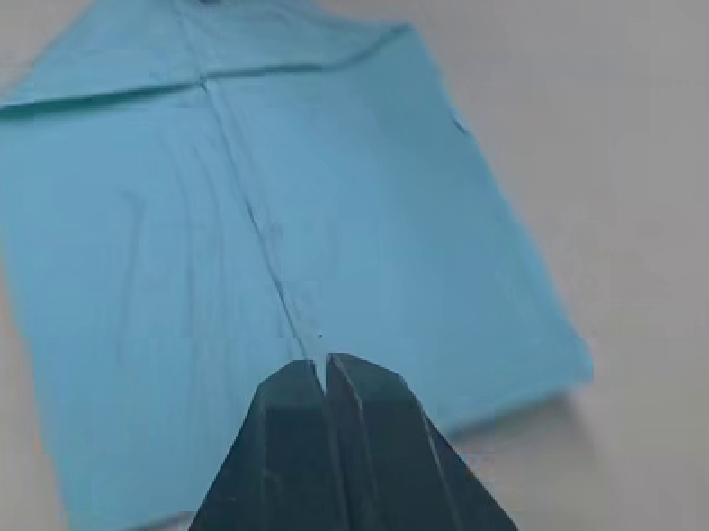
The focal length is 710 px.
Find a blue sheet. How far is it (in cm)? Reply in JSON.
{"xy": [242, 184], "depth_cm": 12.2}
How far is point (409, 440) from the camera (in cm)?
7.1
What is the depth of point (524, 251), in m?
0.12
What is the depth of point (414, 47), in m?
0.14
